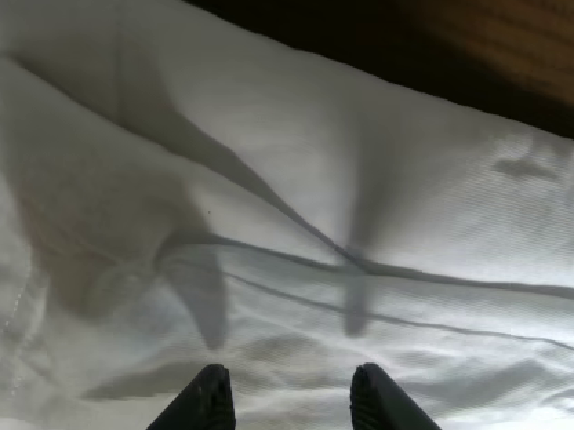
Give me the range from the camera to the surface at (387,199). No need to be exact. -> 4 inches
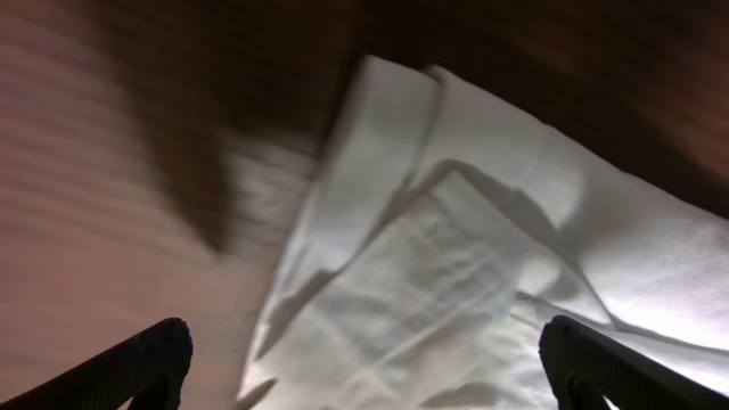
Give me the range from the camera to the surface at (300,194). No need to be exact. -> 4 inches
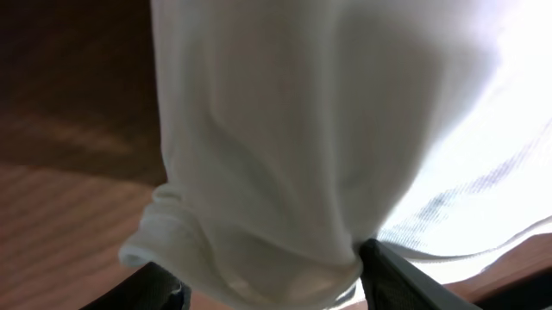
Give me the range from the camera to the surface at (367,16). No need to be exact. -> 3 inches
